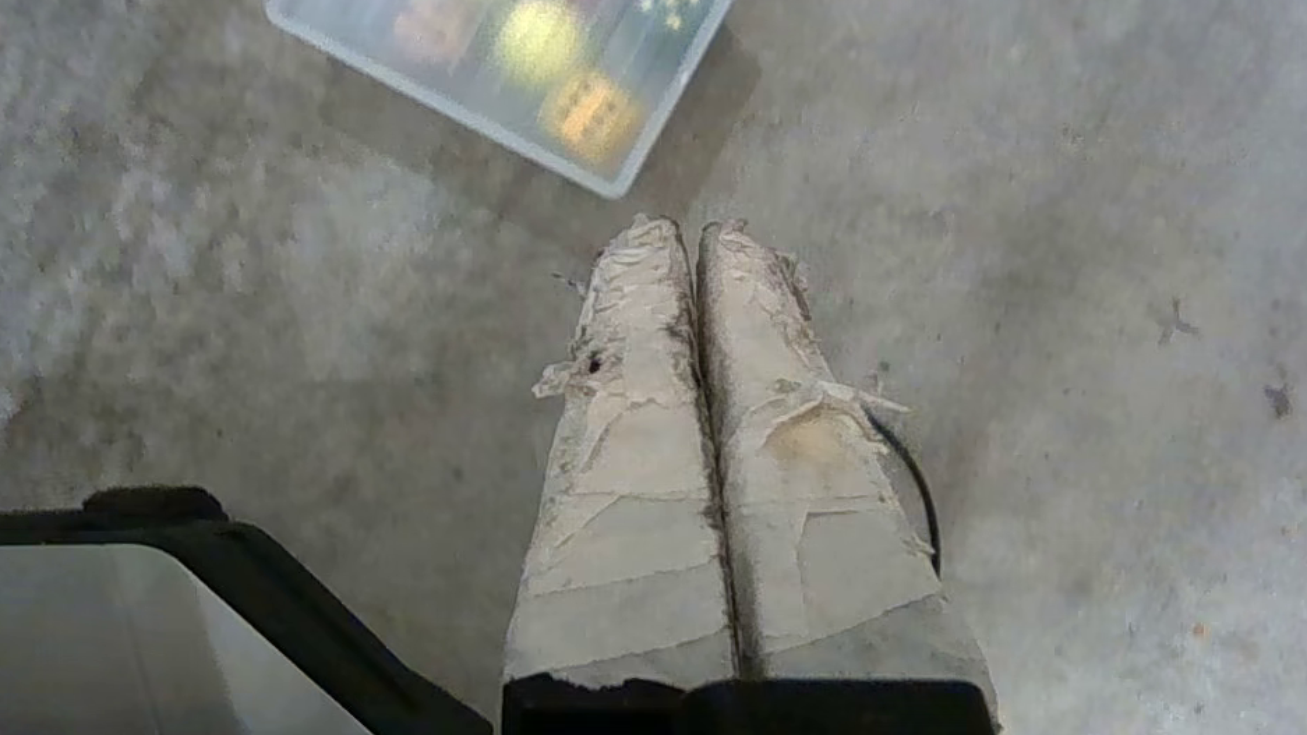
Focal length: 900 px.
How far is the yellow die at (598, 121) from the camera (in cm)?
57.9
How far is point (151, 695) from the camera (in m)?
0.359
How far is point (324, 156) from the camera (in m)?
0.631
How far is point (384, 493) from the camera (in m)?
0.602
